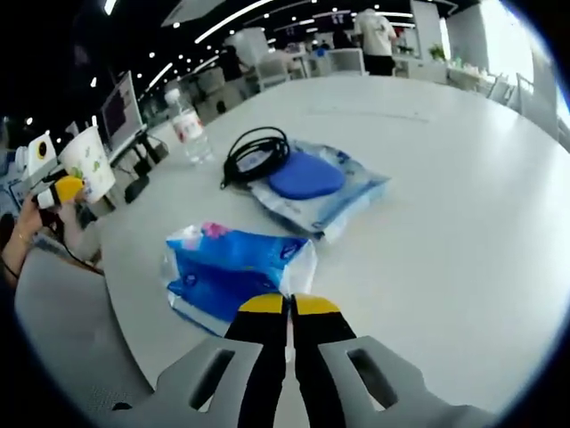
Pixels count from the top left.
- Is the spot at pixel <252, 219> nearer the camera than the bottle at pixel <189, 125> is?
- Yes
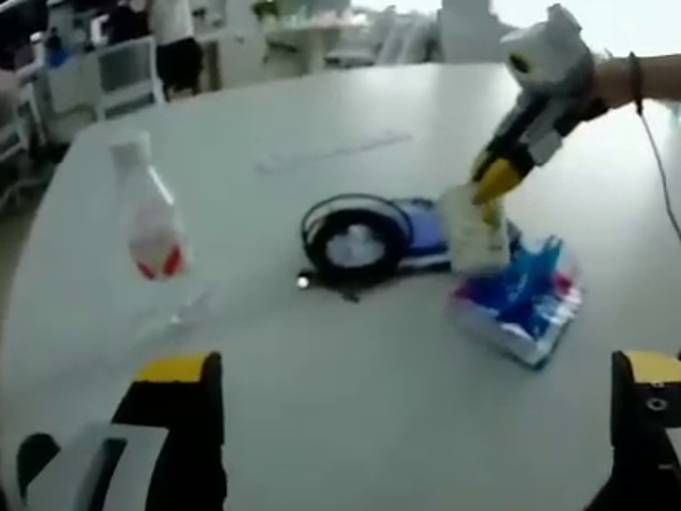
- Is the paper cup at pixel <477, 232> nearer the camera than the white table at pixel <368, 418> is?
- No
